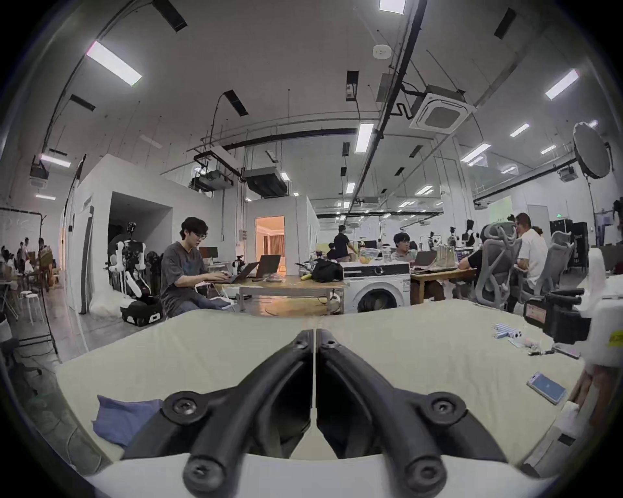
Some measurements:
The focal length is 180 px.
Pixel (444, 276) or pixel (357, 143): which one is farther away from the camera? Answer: pixel (357, 143)
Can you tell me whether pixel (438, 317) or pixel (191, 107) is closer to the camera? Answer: pixel (438, 317)
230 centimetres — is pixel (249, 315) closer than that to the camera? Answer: yes
